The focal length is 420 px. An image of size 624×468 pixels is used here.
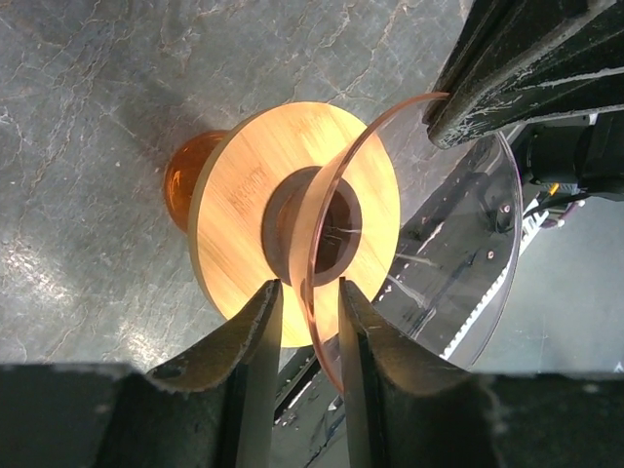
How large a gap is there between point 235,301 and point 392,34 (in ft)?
0.991

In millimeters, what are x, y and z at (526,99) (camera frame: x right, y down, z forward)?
(69, -43, 135)

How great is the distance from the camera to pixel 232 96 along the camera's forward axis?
0.322 metres

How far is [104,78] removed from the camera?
0.920 ft

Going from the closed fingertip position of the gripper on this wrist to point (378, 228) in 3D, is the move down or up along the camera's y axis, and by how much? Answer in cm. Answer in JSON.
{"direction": "up", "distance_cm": 2.2}

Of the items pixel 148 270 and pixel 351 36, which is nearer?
pixel 148 270

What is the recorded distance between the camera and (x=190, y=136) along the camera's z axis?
31.2cm

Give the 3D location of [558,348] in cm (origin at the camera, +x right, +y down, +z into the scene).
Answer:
(34.4, 16.0, 58.2)

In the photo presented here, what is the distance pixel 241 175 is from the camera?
0.611 feet

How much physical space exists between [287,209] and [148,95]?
167 mm

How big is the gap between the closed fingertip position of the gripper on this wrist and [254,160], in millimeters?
69

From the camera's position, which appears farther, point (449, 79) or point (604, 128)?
point (604, 128)

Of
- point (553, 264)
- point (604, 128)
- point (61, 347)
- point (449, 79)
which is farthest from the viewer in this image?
point (553, 264)

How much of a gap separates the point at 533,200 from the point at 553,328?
7.48 inches

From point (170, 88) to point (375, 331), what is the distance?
0.268 metres

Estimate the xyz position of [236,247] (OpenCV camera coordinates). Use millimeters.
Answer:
(-34, 6, 190)

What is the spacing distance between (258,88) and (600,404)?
331 millimetres

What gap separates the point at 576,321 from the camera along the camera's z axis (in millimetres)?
595

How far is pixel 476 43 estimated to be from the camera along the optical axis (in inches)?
4.80

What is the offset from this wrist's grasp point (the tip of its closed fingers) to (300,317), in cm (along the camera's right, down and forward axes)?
(-0.4, 2.2, 5.6)

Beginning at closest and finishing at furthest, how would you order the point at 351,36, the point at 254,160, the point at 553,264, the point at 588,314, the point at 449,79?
the point at 449,79
the point at 254,160
the point at 351,36
the point at 553,264
the point at 588,314

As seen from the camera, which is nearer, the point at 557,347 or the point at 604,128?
the point at 604,128

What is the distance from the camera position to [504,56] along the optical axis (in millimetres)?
111

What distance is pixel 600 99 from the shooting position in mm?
130

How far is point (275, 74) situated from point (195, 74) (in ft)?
0.208

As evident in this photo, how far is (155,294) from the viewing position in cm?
31.9

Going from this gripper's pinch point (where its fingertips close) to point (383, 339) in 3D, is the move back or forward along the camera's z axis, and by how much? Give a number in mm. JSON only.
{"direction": "back", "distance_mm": 59}
